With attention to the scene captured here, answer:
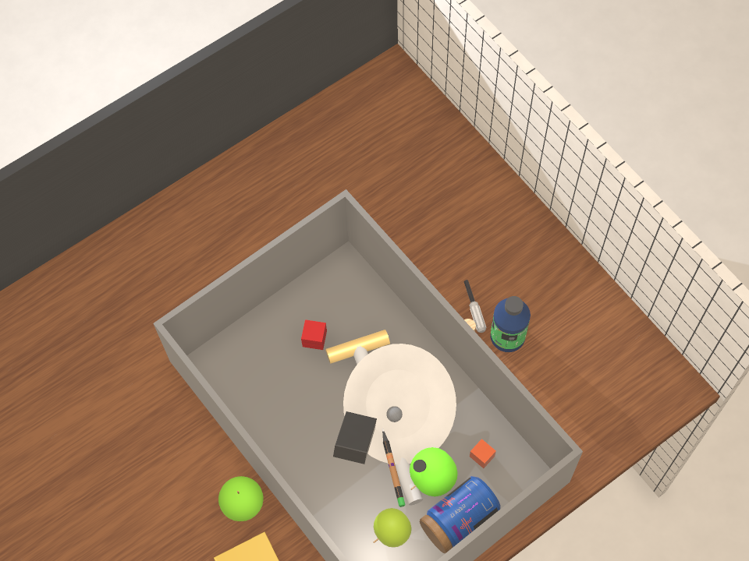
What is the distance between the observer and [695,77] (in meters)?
3.204

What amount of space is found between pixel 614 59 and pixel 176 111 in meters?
1.415

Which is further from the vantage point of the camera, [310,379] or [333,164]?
[333,164]

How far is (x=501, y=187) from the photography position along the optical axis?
2.377m

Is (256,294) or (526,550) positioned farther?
(526,550)

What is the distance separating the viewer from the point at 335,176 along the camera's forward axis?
2.394m

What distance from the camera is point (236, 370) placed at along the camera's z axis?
222.7 centimetres

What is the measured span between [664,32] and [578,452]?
162.6 cm

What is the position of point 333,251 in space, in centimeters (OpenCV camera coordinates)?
(-7.5, -5.3, 232.2)

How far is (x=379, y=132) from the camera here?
243.3 centimetres

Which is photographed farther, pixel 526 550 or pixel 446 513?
pixel 526 550

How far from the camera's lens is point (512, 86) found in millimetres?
2185

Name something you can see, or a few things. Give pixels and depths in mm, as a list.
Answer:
- screwdriver [475,310]: 2253 mm
- pen [393,471]: 2089 mm

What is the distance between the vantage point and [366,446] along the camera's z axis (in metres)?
2.021

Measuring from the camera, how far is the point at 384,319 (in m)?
2.264

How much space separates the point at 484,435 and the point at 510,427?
46 millimetres

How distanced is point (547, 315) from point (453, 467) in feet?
1.168

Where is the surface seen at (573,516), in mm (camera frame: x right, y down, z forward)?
(426, 506, 2732)
